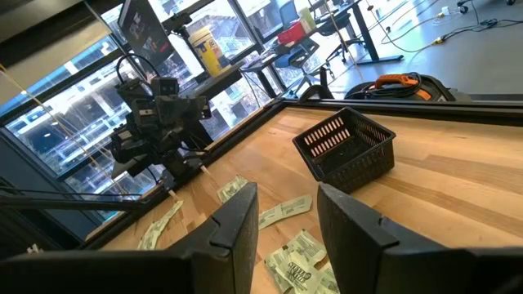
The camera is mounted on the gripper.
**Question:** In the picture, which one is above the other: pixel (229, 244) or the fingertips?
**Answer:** The fingertips.

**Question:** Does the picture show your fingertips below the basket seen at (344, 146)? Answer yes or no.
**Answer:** Yes.

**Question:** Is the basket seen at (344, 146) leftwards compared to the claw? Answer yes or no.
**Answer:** No.

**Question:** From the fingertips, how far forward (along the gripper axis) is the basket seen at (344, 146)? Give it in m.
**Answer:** About 0.337 m.

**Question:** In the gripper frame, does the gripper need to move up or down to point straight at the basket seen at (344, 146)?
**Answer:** Down.

